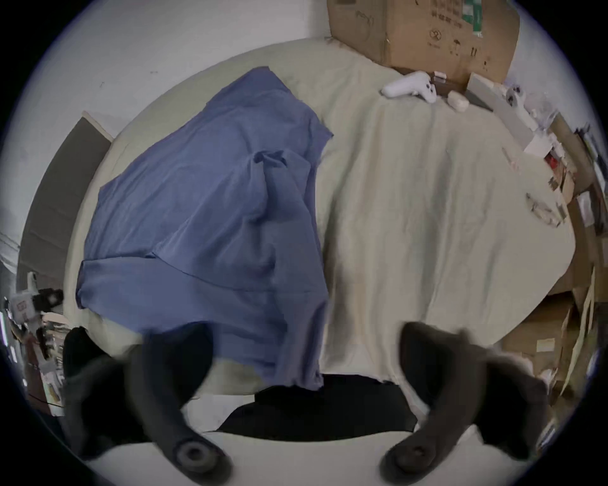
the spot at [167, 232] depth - 198 mm.
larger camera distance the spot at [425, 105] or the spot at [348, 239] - The spot at [425, 105].
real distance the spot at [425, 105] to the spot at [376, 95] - 94 mm.
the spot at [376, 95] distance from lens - 226 mm.
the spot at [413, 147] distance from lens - 186 mm.
